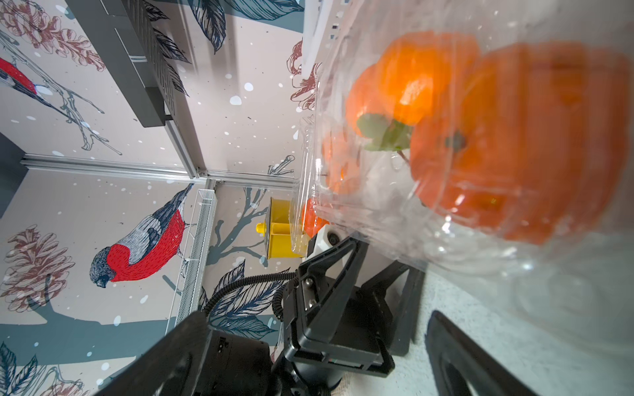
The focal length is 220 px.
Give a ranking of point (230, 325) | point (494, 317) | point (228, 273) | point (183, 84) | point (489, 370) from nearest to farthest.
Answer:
1. point (489, 370)
2. point (494, 317)
3. point (183, 84)
4. point (230, 325)
5. point (228, 273)

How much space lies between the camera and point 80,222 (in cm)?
73.1

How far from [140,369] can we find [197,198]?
80.4 centimetres

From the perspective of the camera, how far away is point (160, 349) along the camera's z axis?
71 mm

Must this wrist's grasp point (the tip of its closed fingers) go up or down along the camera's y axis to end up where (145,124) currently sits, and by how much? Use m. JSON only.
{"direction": "up", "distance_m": 0.181}

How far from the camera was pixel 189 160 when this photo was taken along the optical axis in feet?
2.469

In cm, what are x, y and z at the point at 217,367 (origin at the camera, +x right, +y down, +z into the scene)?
(-8.4, 13.7, 19.0)

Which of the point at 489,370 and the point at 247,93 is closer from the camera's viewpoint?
the point at 489,370

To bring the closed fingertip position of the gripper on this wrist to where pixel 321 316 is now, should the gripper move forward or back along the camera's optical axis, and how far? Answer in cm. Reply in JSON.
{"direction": "forward", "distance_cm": 6.2}

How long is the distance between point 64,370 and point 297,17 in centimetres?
100.4

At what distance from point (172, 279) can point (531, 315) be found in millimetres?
867

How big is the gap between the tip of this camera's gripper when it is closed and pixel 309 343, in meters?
0.078

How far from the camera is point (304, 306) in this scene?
6.76 inches

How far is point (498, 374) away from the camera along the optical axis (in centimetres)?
6.3

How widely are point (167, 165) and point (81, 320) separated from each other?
493 millimetres

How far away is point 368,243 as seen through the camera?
16.6 centimetres

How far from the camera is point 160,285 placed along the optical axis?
71.4 cm

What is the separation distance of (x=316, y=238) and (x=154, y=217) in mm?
765

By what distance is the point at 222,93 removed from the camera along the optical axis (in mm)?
588

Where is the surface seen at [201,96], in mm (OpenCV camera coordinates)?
(-304, -248, 595)

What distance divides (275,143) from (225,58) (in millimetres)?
286

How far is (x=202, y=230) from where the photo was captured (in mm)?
765

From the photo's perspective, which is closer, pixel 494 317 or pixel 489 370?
pixel 489 370

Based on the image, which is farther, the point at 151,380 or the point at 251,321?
the point at 251,321

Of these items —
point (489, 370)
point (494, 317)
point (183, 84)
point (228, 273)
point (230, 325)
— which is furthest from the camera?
point (228, 273)

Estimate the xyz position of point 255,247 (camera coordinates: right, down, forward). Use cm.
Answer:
(-22.1, 18.1, 82.6)

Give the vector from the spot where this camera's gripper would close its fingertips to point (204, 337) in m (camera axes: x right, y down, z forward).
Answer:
(-0.048, 0.006, 0.000)
